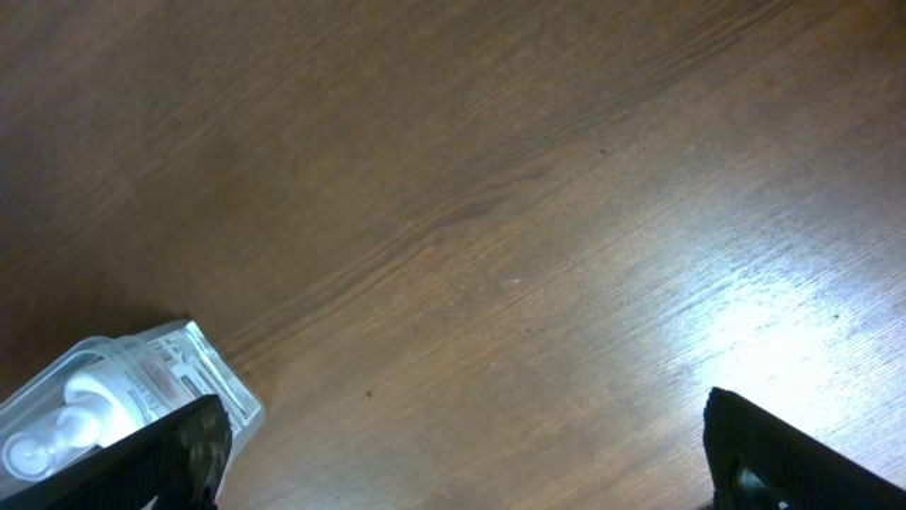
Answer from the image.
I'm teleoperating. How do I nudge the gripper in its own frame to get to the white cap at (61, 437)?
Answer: Travel 23.4 cm left, 14.3 cm down and 13.0 cm forward.
